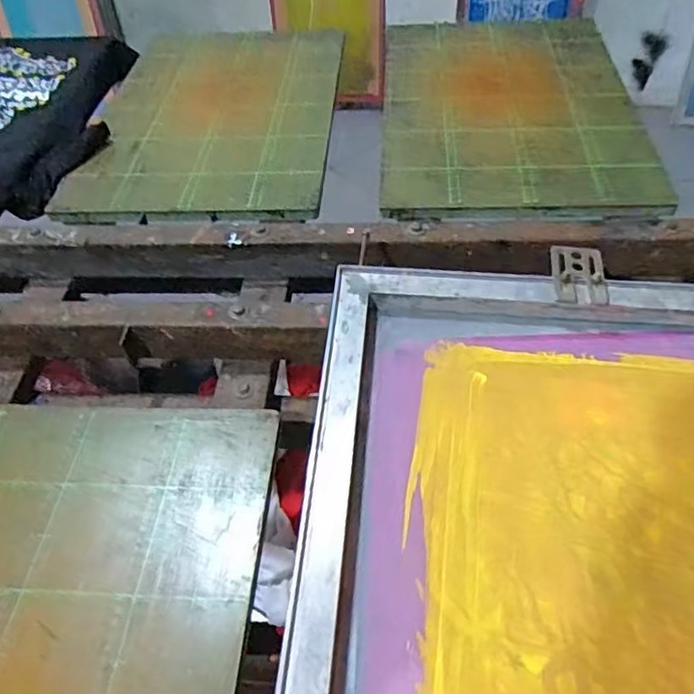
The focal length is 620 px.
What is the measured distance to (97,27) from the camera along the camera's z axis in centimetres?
231.0

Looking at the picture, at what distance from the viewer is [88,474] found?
0.606 meters

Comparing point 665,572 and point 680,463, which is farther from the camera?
point 680,463

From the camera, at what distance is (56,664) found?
49.0cm

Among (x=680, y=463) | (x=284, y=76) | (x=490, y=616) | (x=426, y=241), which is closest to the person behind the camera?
(x=490, y=616)

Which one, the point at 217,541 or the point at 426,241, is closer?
the point at 217,541

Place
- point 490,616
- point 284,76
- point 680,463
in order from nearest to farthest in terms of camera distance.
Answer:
point 490,616 → point 680,463 → point 284,76

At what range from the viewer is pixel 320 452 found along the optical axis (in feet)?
1.688

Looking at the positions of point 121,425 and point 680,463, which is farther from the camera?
point 121,425

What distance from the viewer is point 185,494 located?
0.580 m

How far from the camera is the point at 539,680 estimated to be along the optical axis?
434 millimetres

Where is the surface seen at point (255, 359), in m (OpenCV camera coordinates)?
(-0.103, 0.014, 0.699)

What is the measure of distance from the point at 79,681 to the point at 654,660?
1.410ft

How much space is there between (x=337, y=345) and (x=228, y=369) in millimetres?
173

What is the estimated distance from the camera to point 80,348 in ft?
2.269

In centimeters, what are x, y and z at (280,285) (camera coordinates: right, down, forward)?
(-8.3, -7.7, 78.1)

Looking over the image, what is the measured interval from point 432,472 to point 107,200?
0.638 meters

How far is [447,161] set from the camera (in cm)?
90.5

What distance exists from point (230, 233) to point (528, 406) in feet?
1.328

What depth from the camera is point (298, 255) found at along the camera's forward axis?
2.511ft

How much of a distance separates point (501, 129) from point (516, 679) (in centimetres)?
77.3

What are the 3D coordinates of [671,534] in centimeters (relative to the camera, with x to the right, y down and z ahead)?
(25.9, 15.0, 49.5)

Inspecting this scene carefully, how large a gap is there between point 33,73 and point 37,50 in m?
0.083
